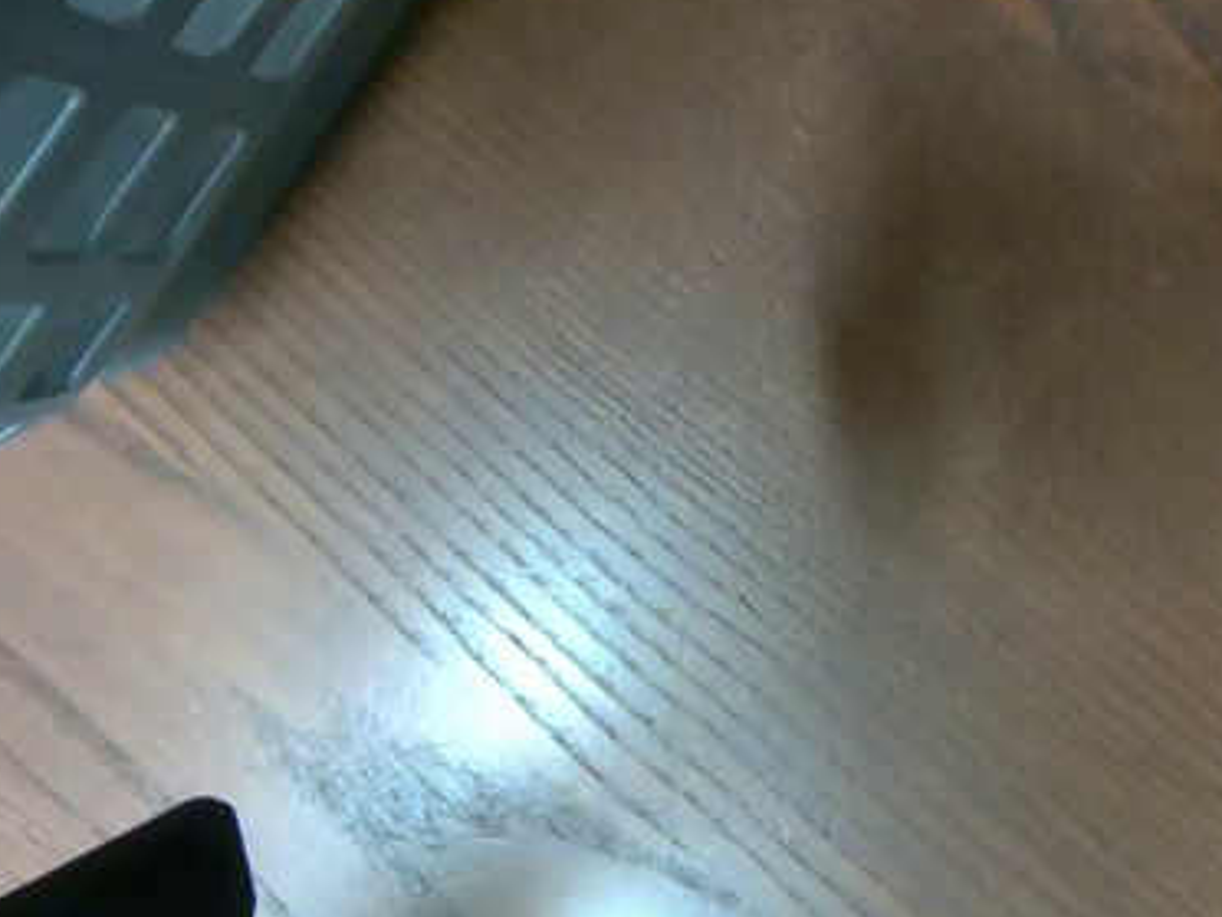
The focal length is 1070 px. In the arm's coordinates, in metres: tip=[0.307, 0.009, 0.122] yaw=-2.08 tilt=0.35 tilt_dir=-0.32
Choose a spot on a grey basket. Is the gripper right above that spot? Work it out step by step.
Grey basket: at (18, 83)
Going straight down, the gripper lands at: (786, 580)
Offset right in the picture ≈ -0.089 m
Offset up in the picture ≈ 0.077 m
Picture right, in the arm's axes = (cos(yaw), sin(yaw)) = (cos(-2.08), sin(-2.08)) = (-0.487, -0.873)
Picture up, in the arm's axes = (-sin(yaw), cos(yaw)) = (0.873, -0.487)
Move = offset right × picture right + offset up × picture up = -0.089 × (-0.487, -0.873) + 0.077 × (0.873, -0.487) = (0.111, 0.040) m
New position = tip + move = (0.307, 0.009) + (0.111, 0.040) = (0.418, 0.049) m
Distance to move = √(0.111² + 0.040²) = 0.118 m
Lined up (within 0.02 m)? 0.118 ≥ 0.02, so no
